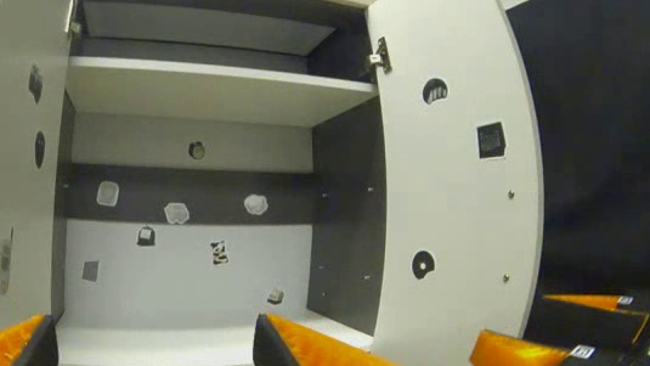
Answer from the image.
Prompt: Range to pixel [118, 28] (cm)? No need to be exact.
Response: 59cm

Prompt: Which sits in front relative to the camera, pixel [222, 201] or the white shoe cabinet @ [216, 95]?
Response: the white shoe cabinet @ [216, 95]

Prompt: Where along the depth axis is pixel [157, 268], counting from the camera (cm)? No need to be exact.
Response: 65cm

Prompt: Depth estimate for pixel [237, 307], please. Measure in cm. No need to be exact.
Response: 71cm

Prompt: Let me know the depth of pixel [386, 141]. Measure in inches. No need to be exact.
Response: 22in

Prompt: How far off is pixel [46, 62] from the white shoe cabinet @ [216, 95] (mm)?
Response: 304mm

